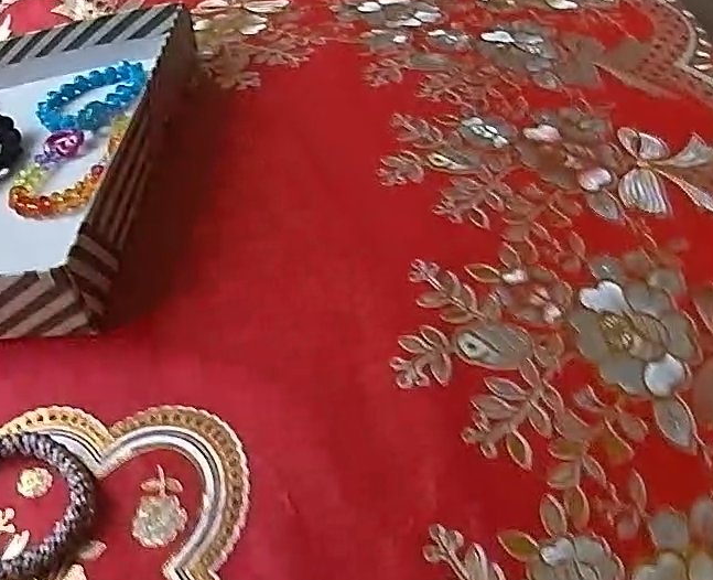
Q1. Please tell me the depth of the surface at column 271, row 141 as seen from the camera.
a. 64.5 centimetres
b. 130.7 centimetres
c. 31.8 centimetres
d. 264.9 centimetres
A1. c.

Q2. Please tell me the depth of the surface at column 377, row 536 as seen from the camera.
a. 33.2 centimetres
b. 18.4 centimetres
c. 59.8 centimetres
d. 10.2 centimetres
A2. b.

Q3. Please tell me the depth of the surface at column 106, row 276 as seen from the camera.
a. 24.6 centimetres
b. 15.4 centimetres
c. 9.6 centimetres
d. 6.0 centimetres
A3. a.

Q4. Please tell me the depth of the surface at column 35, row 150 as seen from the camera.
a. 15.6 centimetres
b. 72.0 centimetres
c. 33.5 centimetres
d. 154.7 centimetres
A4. c.

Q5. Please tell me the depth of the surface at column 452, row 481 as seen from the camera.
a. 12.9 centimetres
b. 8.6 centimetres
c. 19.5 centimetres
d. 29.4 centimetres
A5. c.

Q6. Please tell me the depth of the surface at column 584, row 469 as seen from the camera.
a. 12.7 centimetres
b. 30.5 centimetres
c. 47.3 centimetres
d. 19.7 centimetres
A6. d.

